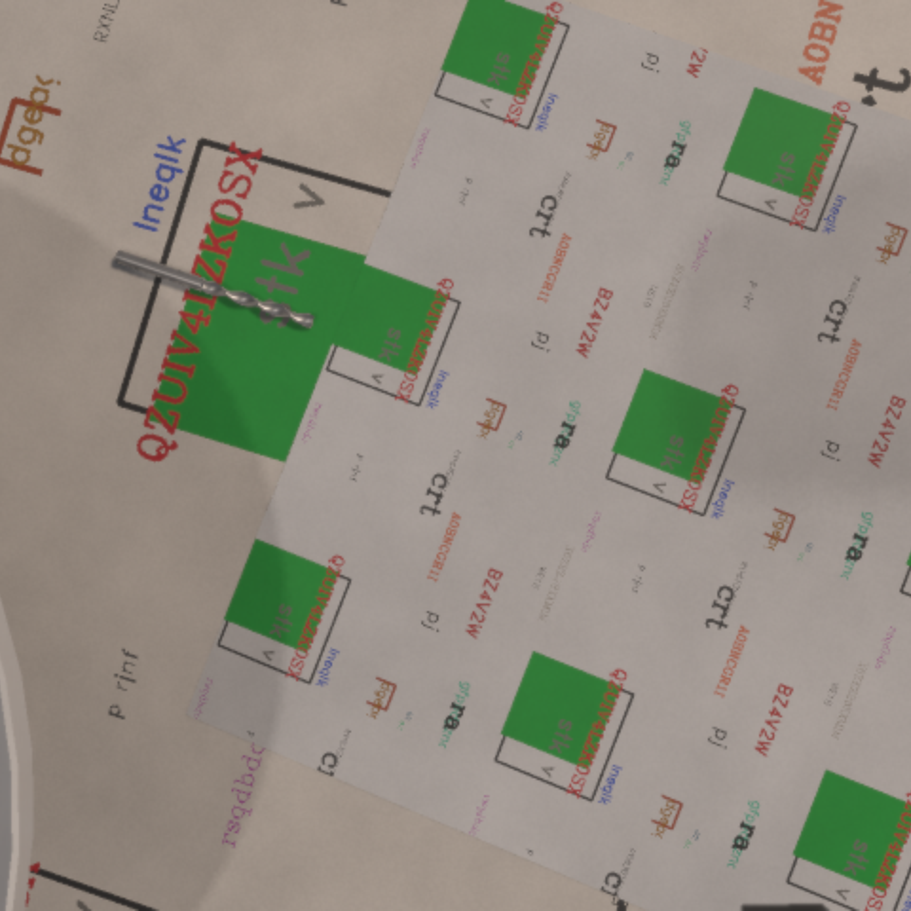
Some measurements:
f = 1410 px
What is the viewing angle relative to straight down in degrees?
4
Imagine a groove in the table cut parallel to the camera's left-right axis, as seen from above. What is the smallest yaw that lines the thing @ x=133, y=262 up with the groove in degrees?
19
